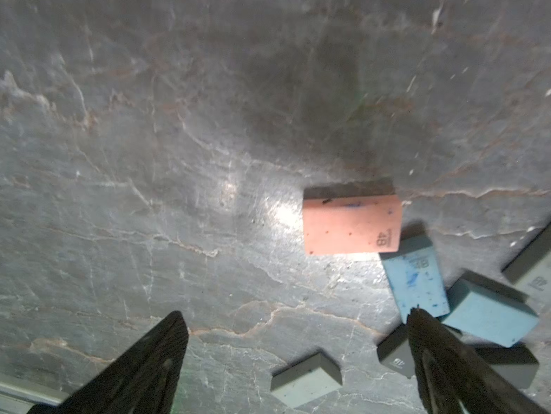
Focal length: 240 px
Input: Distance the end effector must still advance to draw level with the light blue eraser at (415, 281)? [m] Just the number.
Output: 0.023
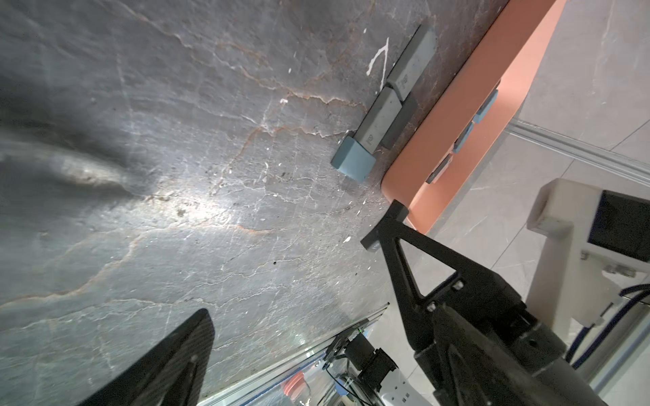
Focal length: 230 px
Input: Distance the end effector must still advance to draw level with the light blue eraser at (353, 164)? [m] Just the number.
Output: 0.110
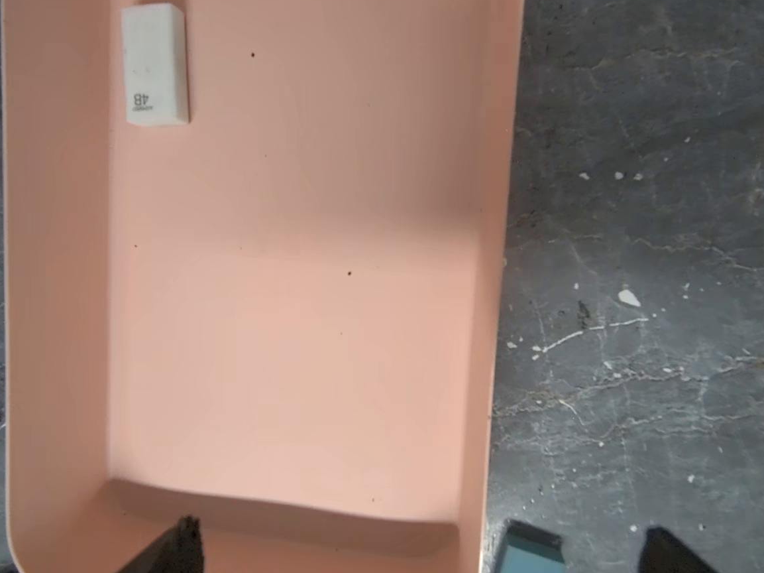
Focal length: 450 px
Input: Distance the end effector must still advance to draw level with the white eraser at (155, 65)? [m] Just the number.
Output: 0.147
